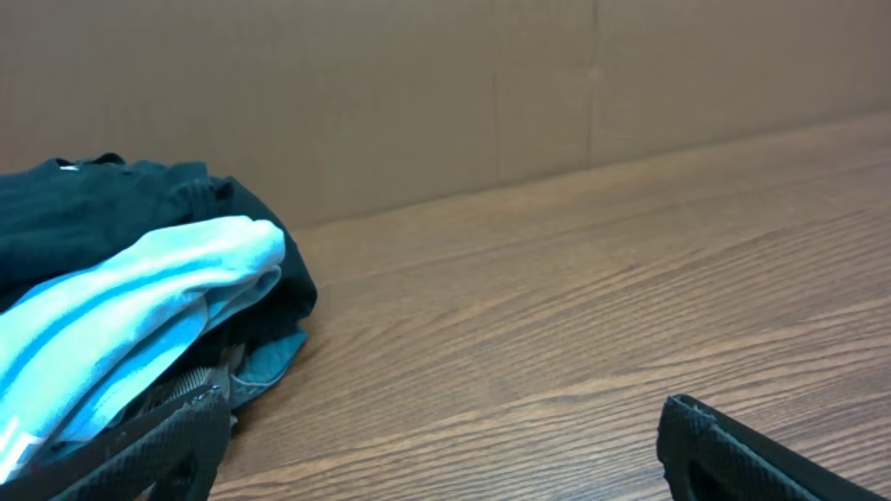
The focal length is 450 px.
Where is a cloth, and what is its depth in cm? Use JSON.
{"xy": [100, 327], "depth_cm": 23.3}
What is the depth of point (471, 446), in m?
0.285
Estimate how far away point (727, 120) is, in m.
0.704
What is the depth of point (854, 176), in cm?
55.1
